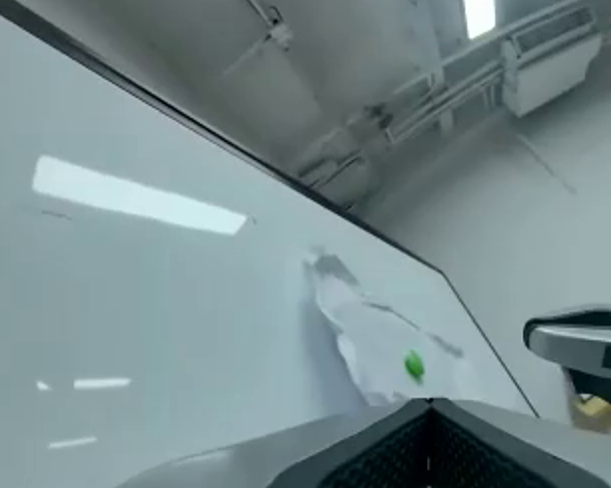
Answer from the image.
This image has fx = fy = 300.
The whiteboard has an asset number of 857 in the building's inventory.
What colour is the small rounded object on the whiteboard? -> Green
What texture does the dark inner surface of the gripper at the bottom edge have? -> A fine grid-like texture
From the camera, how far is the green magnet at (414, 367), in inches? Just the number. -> 10.6
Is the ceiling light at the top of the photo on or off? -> The ceiling light is on.
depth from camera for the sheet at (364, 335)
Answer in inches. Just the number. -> 10.0
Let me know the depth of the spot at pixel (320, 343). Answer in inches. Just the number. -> 8.1
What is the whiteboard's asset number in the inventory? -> The whiteboard's asset number is 857.
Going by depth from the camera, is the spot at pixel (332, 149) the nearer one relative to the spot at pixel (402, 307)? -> No
